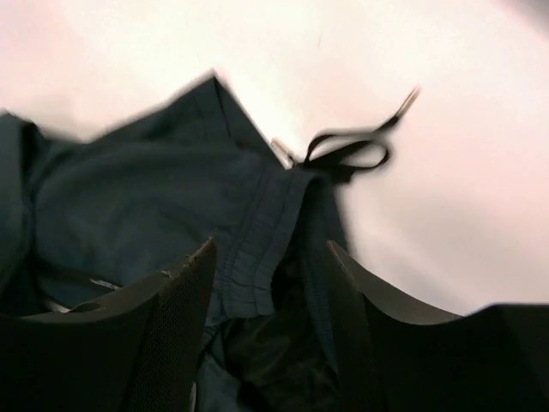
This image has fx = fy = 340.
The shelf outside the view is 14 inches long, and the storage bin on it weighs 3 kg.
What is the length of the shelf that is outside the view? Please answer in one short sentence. The shelf is 14 inches long.
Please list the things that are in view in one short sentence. A dark garment with a black cord, a pale surface and two black gripper fingers are in view.
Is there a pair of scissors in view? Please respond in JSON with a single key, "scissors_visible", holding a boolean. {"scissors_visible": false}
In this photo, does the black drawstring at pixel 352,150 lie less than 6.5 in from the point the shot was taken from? no
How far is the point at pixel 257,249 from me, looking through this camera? 9.2 in
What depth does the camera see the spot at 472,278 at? 9.7 in
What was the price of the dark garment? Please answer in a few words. The photo cannot show that.
